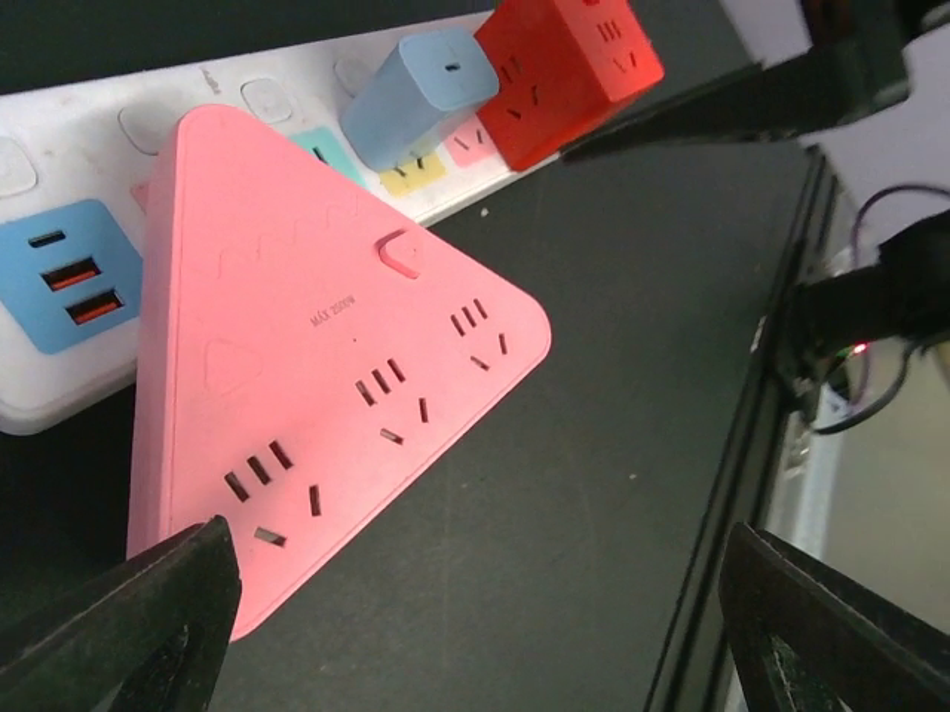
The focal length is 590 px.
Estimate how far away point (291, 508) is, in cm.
14.0
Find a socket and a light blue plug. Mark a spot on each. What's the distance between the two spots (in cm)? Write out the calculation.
Socket: pixel (70, 266), depth ≈ 15.0 cm
Light blue plug: pixel (437, 77), depth ≈ 19.3 cm
Gap in the image plane ≈ 11.6 cm
Depth gap = 19.3 - 15.0 = 4.3 cm
Distance = √(gap in the image plane² + depth gap²) = √(11.6² + 4.3²) = 12.4 cm
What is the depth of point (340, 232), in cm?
16.8
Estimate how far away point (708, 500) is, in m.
0.362
